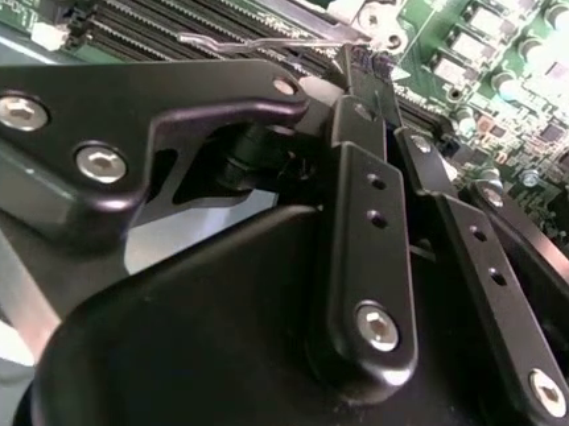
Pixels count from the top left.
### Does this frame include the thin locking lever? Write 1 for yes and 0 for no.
1

